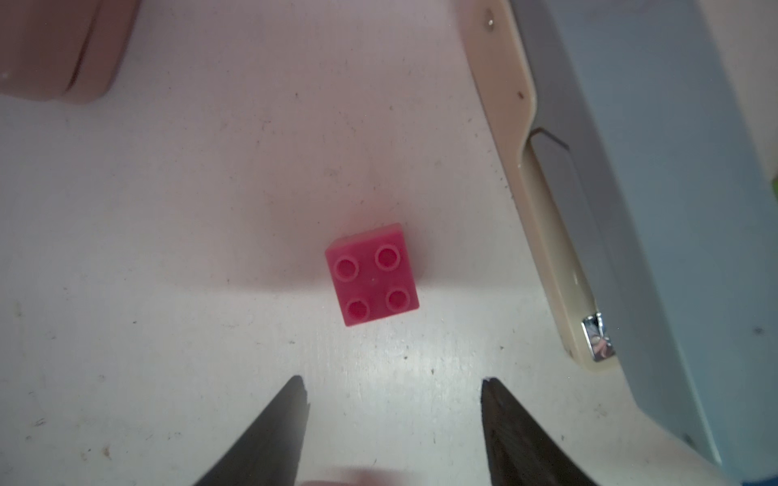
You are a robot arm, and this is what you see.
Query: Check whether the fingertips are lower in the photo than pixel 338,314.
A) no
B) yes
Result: B
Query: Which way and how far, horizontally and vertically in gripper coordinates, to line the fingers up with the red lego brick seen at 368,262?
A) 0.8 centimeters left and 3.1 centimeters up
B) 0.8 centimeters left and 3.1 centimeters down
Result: A
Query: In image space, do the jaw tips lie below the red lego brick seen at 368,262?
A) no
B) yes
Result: B
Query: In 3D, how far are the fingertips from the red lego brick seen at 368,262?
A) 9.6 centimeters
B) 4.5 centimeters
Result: B
